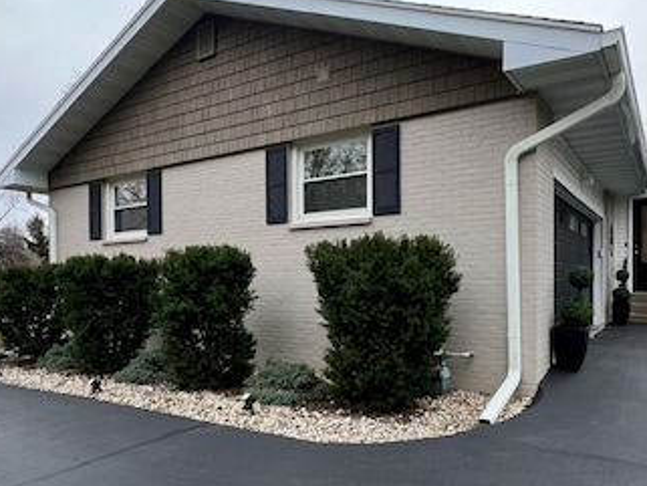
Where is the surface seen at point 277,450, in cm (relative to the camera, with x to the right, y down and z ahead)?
(-37, 168, 408)

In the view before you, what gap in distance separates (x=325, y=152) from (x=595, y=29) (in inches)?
137

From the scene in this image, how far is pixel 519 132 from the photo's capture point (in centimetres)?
561

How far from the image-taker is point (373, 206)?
21.4 ft

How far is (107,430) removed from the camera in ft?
15.6

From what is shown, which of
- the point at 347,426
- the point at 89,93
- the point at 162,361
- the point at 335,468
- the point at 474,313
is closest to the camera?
the point at 335,468

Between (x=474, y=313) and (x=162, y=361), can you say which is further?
(x=162, y=361)

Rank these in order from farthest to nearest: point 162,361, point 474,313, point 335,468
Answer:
point 162,361 > point 474,313 > point 335,468

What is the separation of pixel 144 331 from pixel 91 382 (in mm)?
1080

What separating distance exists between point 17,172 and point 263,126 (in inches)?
215

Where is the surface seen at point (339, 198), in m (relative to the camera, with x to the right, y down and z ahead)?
(0.21, -0.57, 7.00)

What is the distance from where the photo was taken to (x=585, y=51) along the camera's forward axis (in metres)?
4.67

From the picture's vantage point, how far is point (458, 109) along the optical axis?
6034 millimetres

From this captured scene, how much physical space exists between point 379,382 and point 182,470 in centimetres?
197

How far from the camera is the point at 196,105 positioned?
8.34m

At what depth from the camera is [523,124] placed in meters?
5.59

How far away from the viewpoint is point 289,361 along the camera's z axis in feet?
22.9

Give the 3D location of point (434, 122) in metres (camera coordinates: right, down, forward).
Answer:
(1.28, -1.38, 6.20)

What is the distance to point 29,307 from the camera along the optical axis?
26.9 feet

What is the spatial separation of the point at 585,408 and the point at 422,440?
5.97 feet

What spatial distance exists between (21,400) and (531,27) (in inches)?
266

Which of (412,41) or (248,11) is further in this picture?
(248,11)

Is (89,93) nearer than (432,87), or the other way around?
(432,87)
